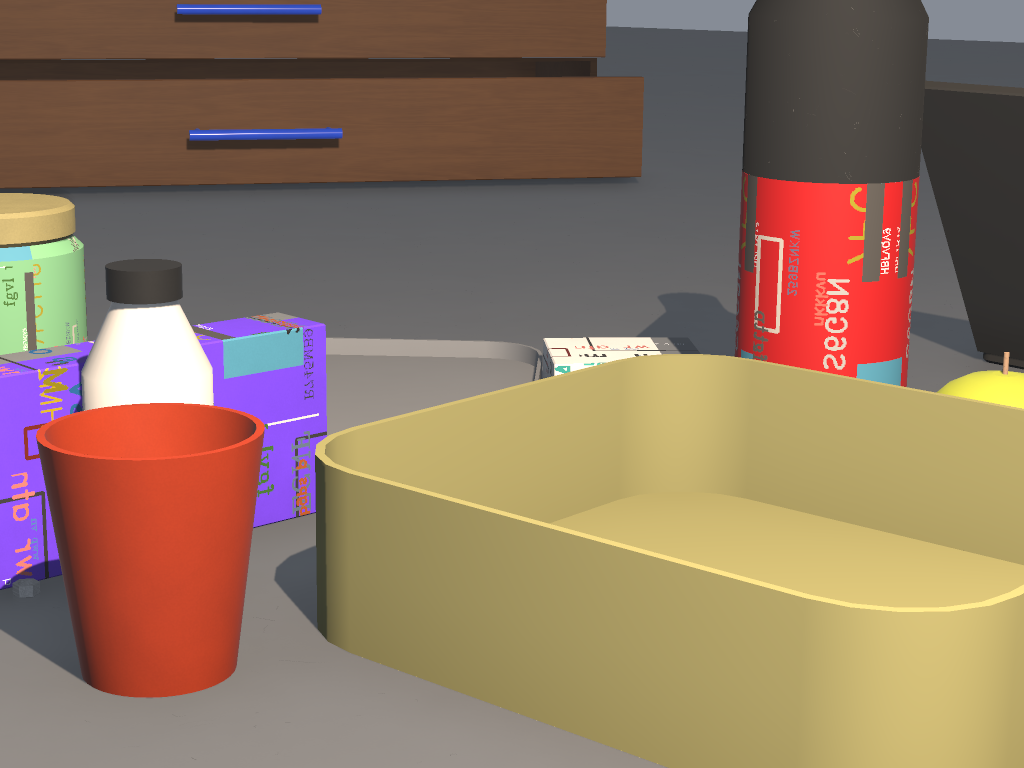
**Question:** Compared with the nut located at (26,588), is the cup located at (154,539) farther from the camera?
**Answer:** Nope.

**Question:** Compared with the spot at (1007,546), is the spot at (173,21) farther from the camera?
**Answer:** Yep.

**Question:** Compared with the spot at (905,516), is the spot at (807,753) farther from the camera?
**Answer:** Nope.

